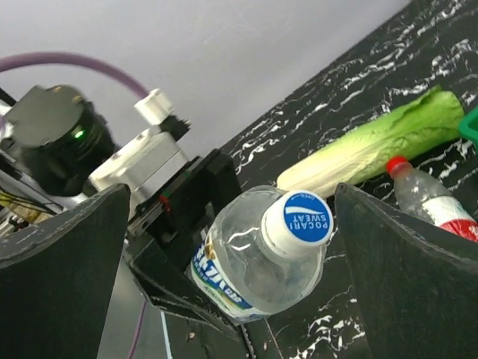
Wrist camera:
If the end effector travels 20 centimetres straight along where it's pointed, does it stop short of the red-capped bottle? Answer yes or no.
No.
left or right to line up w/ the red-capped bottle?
right
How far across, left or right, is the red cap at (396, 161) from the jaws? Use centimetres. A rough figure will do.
23 to the right
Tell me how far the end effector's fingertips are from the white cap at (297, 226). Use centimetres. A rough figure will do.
4
